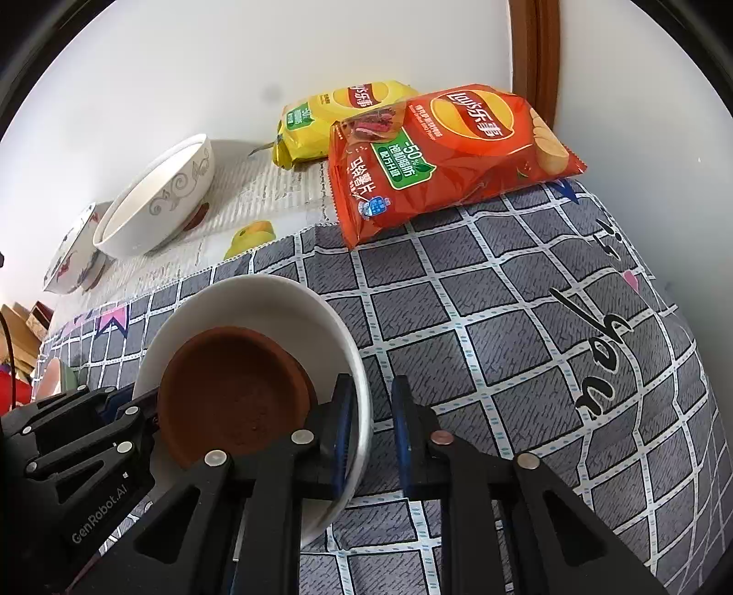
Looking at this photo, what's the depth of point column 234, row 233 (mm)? 224
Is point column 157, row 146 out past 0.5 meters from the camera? No
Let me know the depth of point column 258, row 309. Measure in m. 0.13
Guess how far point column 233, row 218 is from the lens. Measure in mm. 248
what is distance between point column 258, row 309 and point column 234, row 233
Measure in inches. 5
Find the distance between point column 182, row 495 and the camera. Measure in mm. 48
